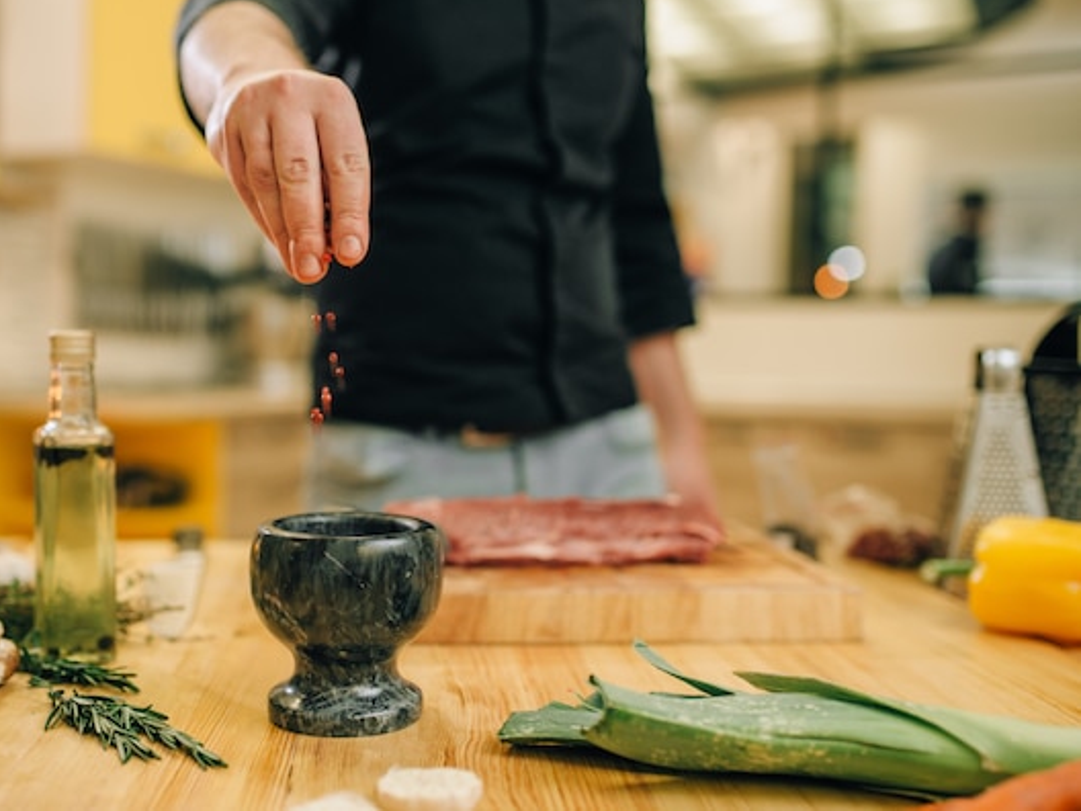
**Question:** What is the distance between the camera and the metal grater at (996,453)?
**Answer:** 4.7ft

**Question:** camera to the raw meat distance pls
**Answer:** 4.5ft

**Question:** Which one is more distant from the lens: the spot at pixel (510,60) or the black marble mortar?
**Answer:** The spot at pixel (510,60)

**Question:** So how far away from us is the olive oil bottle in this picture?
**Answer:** 3.8ft

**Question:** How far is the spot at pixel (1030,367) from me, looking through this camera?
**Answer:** 4.8ft

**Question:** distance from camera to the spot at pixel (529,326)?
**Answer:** 5.2ft

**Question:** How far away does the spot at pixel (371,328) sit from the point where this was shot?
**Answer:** 5.1ft

